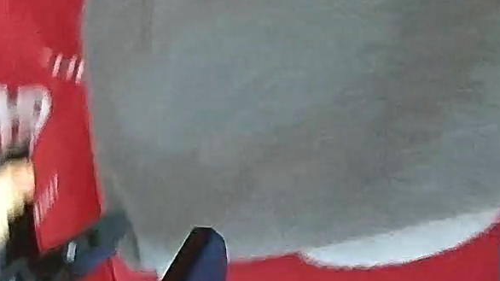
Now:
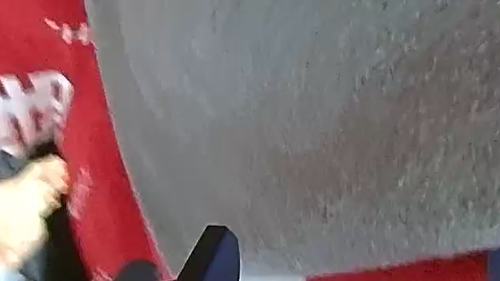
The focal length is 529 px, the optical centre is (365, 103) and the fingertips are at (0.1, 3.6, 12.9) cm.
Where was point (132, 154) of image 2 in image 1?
[104, 171]
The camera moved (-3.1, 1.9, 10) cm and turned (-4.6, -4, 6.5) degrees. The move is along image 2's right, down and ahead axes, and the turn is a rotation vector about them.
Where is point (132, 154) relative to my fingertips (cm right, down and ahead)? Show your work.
Same point in image 1: (104, 171)
Lens distortion: too large to triangulate
Estimated depth ≈ 27.1 cm
Right of the camera ≈ -12.9 cm
Down from the camera ≈ 2.8 cm
From the fingertips = (right, down, depth) − fingertips = (-12.9, 2.8, 27.1) − (0.1, 3.6, 12.9) = (-13.0, -0.8, 14.2) cm
Between the fingers? no
